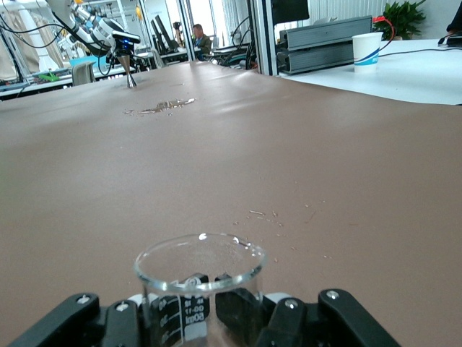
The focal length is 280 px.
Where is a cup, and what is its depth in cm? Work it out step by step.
Pixel: (366, 43)
Opposite edges: (354, 52), (378, 52)
Size in pixels = 378 - 354 = 24 px
True size ≈ 5.6 cm
Distance from the camera = focal length × true size / size in pixels = 280 × 5.6 / 24 = 65.3 cm
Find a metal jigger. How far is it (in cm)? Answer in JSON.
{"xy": [124, 59], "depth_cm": 92.7}
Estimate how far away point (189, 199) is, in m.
0.27
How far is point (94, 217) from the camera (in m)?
0.27
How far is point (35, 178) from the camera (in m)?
0.38
